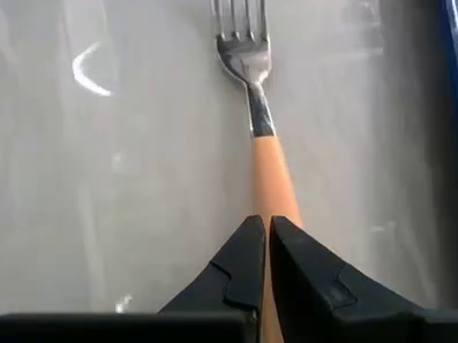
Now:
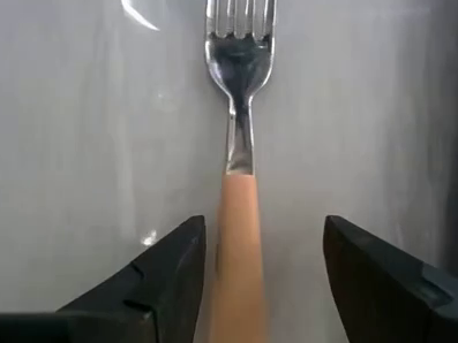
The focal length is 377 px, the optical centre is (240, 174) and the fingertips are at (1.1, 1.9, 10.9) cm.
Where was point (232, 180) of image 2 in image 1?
[258, 145]
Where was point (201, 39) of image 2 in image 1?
[210, 39]
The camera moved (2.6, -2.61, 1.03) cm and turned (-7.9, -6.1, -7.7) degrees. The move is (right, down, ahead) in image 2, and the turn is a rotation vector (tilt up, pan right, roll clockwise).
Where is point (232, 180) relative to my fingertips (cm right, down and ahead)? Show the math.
Same point in image 1: (258, 145)
Lens distortion: small
Corrected for the turn = (258, 145) rotated by (7.9, 6.1, 7.7) degrees = (307, 97)
Disparity in y = 97 − 180 = -83 px
Pixels from centre = 97 − 174 = -77 px
Depth = (focal length × move down − pixels from centre × move ahead) ÷ disparity = (377 × (-2.61) − (-77) × 1.03) ÷ (-83) = (-983.97 − (-79.31)) ÷ (-83) = -904.66 ÷ (-83) = 10.9 cm
Right of the camera = (x − centre x) × depth ÷ focal length = (232 − 240) × 10.9 ÷ 377 = -0.2 cm
Down from the camera = (y − centre y) × depth ÷ focal length = (180 − 174) × 10.9 ÷ 377 = 0.2 cm
Offset = (right, down, depth) − fingertips = (-0.2, 0.2, 10.9) − (1.1, 1.9, 10.9) = (-1.3, -1.7, 0.0) cm
If I closed now, would that point be between the fingertips? maybe
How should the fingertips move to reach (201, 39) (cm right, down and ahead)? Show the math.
Same point in image 1: (210, 39)
Lens distortion: small
Corrected for the turn = (210, 39) rotated by (7.9, 6.1, 7.7) degrees = (273, -23)
Disparity in x = 273 − 201 = 72 px
Pixels from centre = 273 − 240 = 33 px
Depth = (focal length × move right − pixels from centre × move ahead) ÷ disparity = (377 × 2.6 − 33 × 1.03) ÷ 72 = (980.2 − 33.99) ÷ 72 = 946.21 ÷ 72 = 13.1 cm
Right of the camera = (x − centre x) × depth ÷ focal length = (201 − 240) × 13.1 ÷ 377 = -1.4 cm
Down from the camera = (y − centre y) × depth ÷ focal length = (39 − 174) × 13.1 ÷ 377 = -4.7 cm
Offset = (right, down, depth) − fingertips = (-1.4, -4.7, 13.1) − (1.1, 1.9, 10.9) = (-2.5, -6.6, 2.2) cm
If I closed now, would that point be between the fingertips? no
